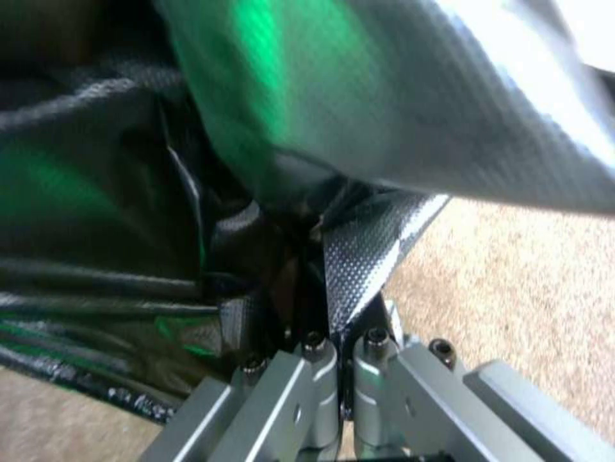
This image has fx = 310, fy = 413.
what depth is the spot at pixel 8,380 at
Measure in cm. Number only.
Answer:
26.0
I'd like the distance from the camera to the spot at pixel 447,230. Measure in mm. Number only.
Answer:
352
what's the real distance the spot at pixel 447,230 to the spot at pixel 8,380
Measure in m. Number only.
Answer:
0.435
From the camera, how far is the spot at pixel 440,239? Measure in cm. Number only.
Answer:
34.7
